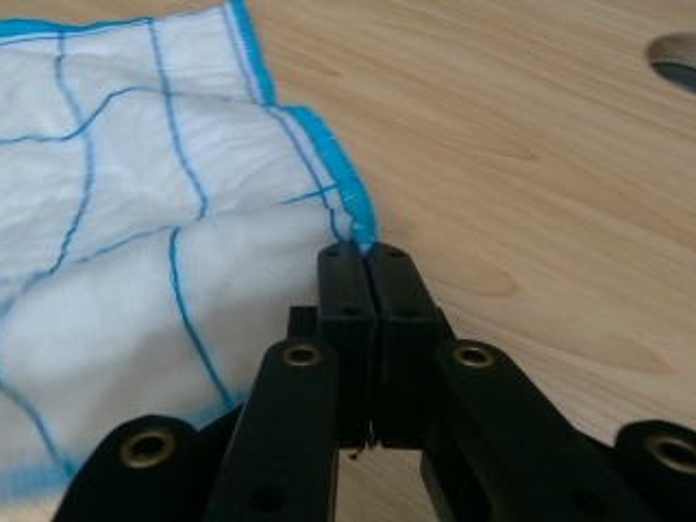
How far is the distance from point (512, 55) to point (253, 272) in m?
0.17

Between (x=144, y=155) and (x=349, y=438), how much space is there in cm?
15.5

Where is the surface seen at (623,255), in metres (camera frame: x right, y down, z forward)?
(0.100, -0.002, 0.179)

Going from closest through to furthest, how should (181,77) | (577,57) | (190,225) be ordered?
(190,225) → (181,77) → (577,57)

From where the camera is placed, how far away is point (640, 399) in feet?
0.50

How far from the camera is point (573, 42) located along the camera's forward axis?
0.25 m

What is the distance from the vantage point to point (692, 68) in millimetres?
261

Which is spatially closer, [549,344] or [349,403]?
[349,403]

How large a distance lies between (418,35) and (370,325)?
212 mm

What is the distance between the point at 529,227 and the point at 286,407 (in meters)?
0.15

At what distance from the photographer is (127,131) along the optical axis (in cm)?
19.4

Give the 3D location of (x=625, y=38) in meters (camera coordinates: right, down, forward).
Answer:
(0.140, -0.113, 0.250)

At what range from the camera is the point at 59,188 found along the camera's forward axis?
182 millimetres

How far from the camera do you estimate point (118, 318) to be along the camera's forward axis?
0.15m

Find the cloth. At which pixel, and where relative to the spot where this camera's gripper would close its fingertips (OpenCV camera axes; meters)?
[68, 270], offset (-0.098, -0.003, 0.045)

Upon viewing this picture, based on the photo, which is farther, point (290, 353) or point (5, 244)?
point (5, 244)

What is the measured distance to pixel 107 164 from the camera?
0.19 metres

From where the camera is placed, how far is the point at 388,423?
0.270ft
